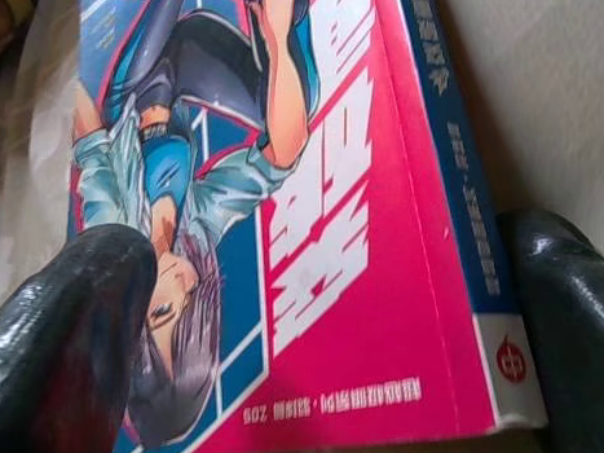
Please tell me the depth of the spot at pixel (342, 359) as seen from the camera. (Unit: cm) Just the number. 9.6
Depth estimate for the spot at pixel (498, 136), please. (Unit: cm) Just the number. 10.3
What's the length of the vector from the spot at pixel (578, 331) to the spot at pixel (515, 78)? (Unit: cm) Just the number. 5.4
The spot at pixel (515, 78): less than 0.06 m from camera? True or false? False.
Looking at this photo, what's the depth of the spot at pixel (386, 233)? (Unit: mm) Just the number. 94
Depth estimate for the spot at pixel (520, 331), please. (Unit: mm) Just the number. 80
